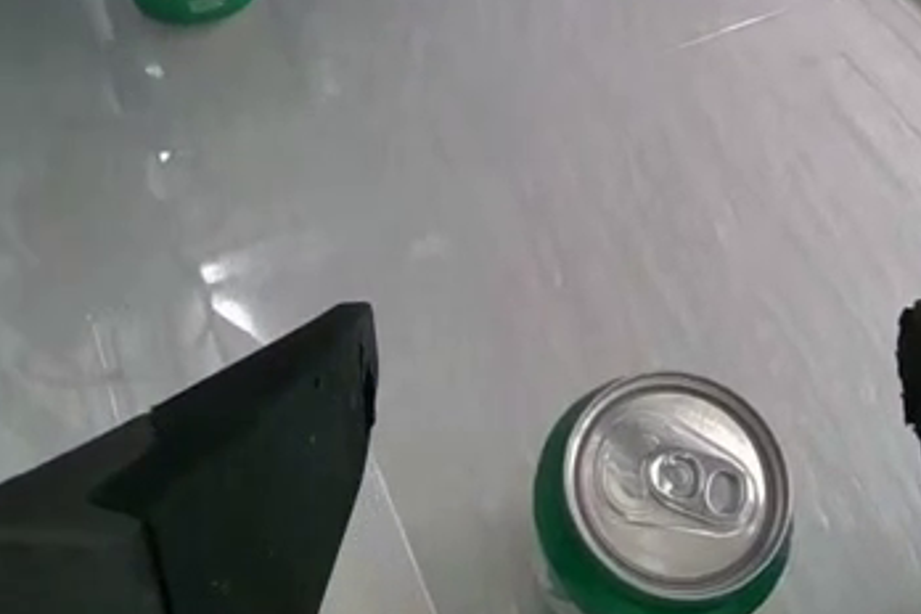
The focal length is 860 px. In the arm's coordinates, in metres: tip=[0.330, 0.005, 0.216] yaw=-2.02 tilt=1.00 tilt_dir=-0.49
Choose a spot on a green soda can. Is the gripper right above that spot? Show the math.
Green soda can: pixel (662, 475)
Going straight down, the gripper lands at: (581, 552)
Error right in the picture ≈ 0.019 m
Error up in the picture ≈ 0.017 m
Picture right, in the arm's axes = (cos(yaw), sin(yaw)) = (cos(-2.02), sin(-2.02)) = (-0.434, -0.901)
Picture up, in the arm's axes = (-sin(yaw), cos(yaw)) = (0.901, -0.434)
Move = error right · picture right + error up · picture up = 0.019 · (-0.434, -0.901) + 0.017 · (0.901, -0.434) = (0.007, -0.024) m
Goal = tip + move = (0.330, 0.005) + (0.007, -0.024) = (0.337, -0.019) m
Length of the move = √(0.007² + (-0.024)²) = 0.025 m
Lined up (within 0.02 m)? 0.025 ≥ 0.02, so no
